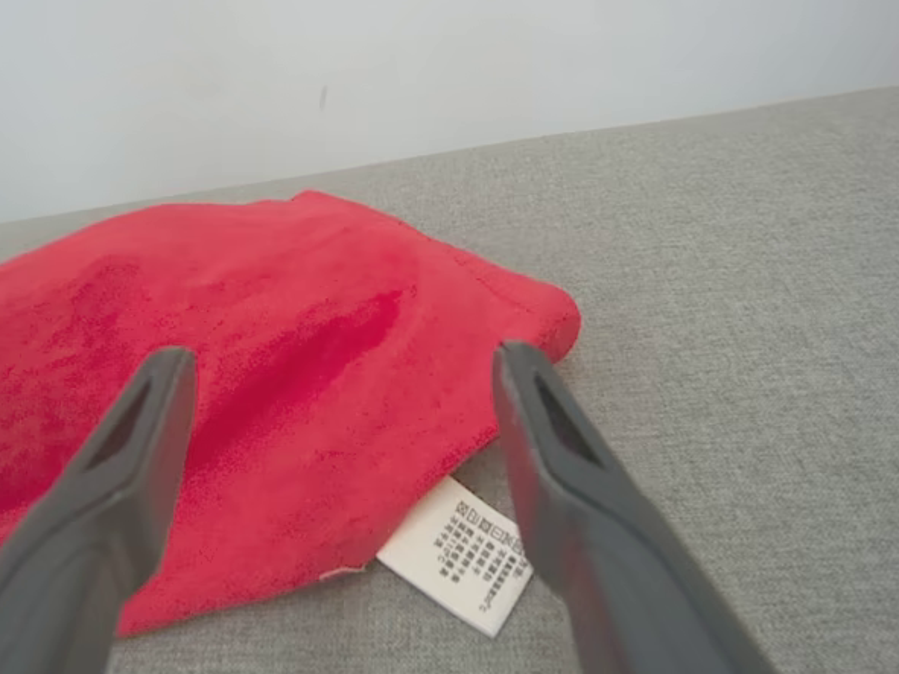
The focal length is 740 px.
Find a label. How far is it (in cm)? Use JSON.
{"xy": [452, 551], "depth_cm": 18.5}
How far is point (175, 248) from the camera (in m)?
0.234
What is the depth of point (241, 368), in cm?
20.7
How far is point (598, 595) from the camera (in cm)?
7.4
